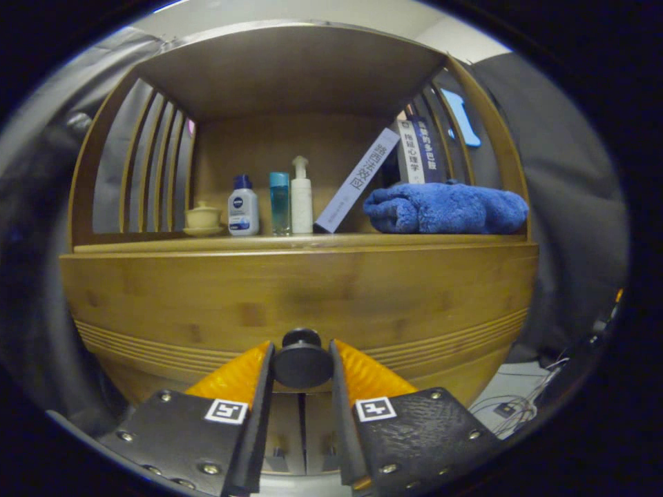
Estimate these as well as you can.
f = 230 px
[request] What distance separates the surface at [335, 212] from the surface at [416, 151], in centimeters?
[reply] Roughly 21.1 cm.
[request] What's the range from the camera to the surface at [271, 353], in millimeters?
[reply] Looks like 119 mm.
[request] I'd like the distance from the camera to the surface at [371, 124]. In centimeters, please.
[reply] It's 52.1 cm away.
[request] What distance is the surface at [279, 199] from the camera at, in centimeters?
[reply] The surface at [279, 199] sits about 43.3 cm away.
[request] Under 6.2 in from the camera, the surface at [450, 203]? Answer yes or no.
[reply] No
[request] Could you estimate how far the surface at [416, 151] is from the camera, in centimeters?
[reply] Its depth is about 36.8 cm.
